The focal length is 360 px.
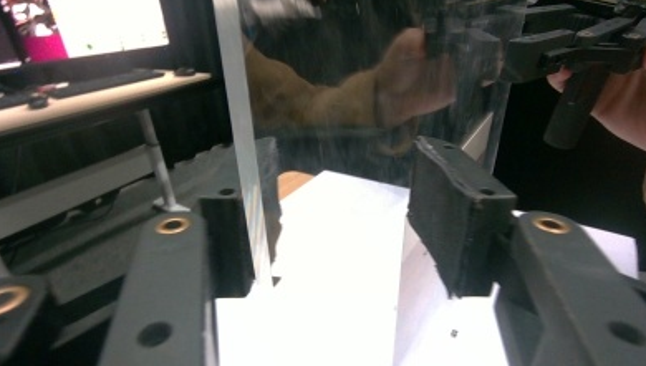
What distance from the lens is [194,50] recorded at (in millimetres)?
2369

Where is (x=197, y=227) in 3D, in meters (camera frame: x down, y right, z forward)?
(0.009, -0.026, 0.074)

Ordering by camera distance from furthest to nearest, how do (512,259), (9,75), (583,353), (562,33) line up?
(9,75) > (562,33) > (512,259) > (583,353)

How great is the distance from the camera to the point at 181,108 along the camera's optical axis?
2353 mm

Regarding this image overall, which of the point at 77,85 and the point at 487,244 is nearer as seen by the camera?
the point at 487,244

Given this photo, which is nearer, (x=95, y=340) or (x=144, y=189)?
(x=95, y=340)

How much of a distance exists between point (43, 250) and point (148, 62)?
1.058 metres

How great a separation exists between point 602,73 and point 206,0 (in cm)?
255.1

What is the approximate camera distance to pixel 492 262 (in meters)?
0.080

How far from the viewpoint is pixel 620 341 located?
46 millimetres

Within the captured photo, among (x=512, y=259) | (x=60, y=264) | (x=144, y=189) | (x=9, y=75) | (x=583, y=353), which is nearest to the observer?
(x=583, y=353)

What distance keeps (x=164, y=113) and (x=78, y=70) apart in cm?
71.2

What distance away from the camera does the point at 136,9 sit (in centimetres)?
163.8

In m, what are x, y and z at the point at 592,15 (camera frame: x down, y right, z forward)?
(-0.118, 0.189, 0.252)

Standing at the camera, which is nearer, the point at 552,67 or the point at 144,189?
the point at 552,67

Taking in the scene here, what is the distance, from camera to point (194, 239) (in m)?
0.071

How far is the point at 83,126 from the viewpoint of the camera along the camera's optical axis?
3.515ft

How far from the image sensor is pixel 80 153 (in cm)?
170.1

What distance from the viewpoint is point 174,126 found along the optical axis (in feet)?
7.738

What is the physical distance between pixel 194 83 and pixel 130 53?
24.09 inches

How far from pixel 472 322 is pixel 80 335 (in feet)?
1.290

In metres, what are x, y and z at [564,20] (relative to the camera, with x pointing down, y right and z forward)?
(-0.116, 0.172, 0.256)

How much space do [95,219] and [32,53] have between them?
0.931 metres
